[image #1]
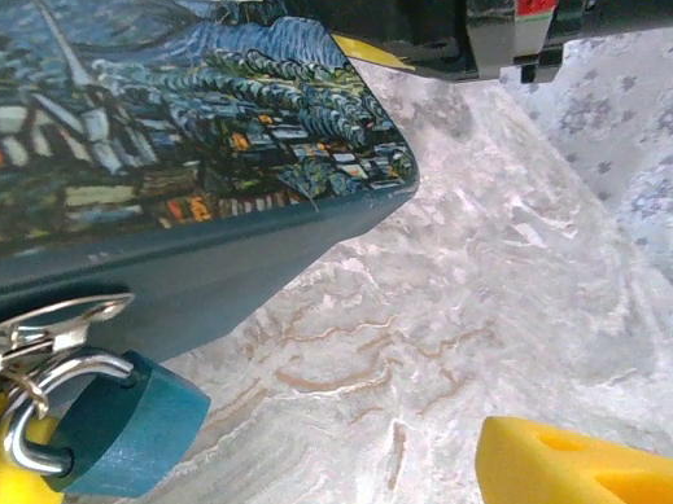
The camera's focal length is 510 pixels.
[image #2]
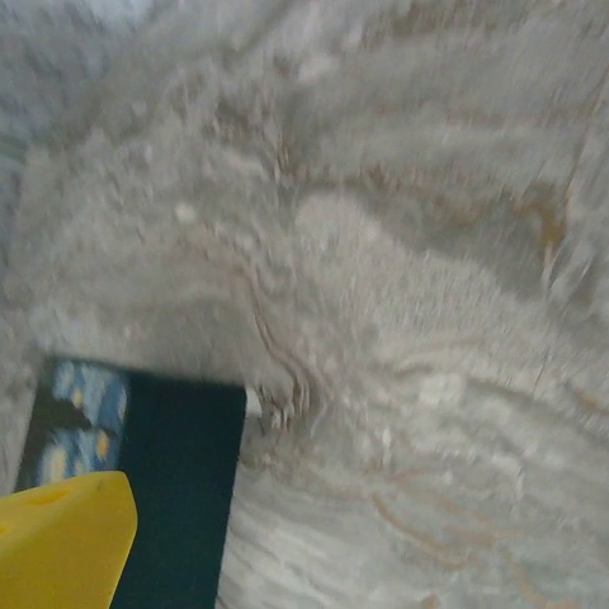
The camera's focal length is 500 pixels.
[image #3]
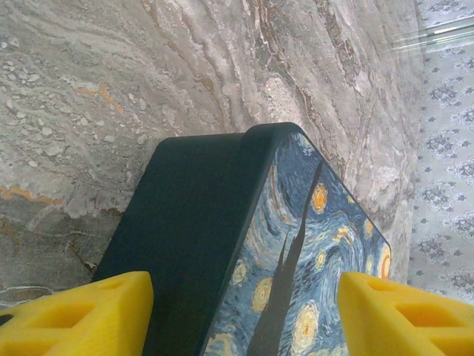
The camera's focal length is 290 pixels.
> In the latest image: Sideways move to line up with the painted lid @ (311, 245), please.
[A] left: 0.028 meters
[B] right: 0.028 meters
[B] right: 0.028 meters
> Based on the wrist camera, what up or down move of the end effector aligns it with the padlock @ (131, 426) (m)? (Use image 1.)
Up: 0.013 meters
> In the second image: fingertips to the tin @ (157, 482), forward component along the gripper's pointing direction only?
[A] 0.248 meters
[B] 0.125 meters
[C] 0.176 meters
[B] 0.125 meters
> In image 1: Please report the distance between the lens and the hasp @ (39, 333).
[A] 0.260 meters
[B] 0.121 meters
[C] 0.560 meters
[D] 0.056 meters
[D] 0.056 meters
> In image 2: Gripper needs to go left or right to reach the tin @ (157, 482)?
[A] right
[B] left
[B] left
